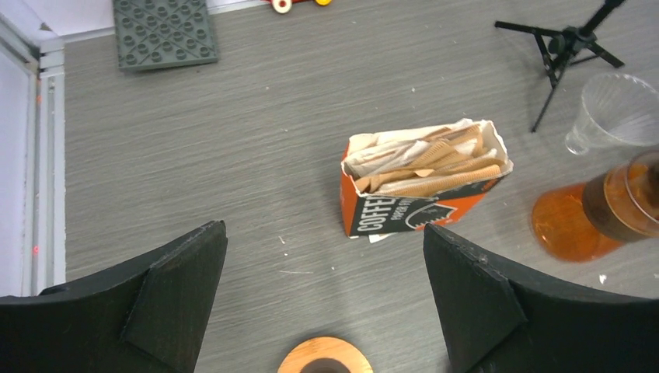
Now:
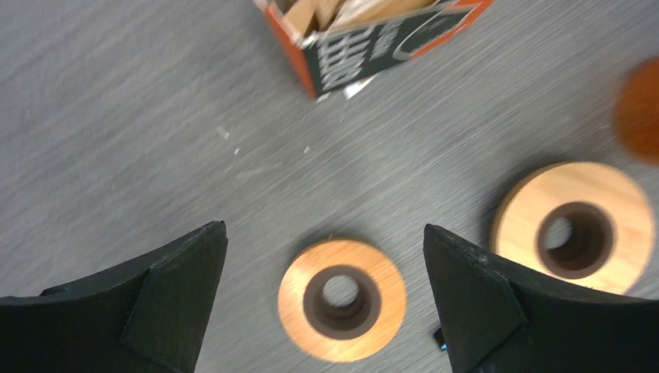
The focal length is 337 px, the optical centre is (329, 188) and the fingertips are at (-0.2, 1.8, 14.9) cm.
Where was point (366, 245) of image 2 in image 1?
[357, 349]
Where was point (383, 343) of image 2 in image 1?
out of view
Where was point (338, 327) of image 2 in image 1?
out of view
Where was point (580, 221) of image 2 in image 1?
out of view
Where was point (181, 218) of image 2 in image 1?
[229, 288]
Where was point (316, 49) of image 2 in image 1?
[364, 201]
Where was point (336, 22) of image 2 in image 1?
[377, 192]
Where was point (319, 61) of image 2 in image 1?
[363, 208]
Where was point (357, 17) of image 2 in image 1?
[388, 192]
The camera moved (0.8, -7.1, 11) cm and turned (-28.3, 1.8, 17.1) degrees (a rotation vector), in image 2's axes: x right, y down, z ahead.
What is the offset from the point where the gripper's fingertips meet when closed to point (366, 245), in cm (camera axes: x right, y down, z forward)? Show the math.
In image 1: (357, 349)
Lens distortion: small
Corrected for the turn = (357, 349) rotated by (28.3, -1.8, -17.1) degrees = (362, 162)
Shift in y = 162 − 245 = -83 px
Pixels from centre = 162 − 188 = -26 px
Depth = (focal length × move down − pixels from centre × move ahead) / shift = (337 × (-7.1) − (-26) × 11) / (-83) = (-2392.7 − (-286)) / (-83) = -2106.7 / (-83) = 25.4 cm
Right of the camera = (x − centre x) × depth / focal length = (366 − 329) × 25.4 / 337 = 2.8 cm
Down from the camera = (y − centre y) × depth / focal length = (245 − 188) × 25.4 / 337 = 4.3 cm
Offset = (right, down, depth) − fingertips = (2.8, 4.3, 25.4) − (-0.2, 1.8, 14.9) = (3.0, 2.5, 10.5) cm
Between the fingers? no
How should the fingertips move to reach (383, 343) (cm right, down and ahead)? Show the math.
In image 1: out of view, so can't triangulate
Depth by eye ≈ 26.5 cm
Right of the camera = (x − centre x) × depth / focal length = (383 − 329) × 26.5 / 337 = 4.2 cm
Down from the camera = (y − centre y) × depth / focal length = (343 − 188) × 26.5 / 337 = 12.2 cm
Offset = (right, down, depth) − fingertips = (4.2, 12.2, 26.5) − (-0.2, 1.8, 14.9) = (4.4, 10.4, 11.6) cm
Between the fingers? no
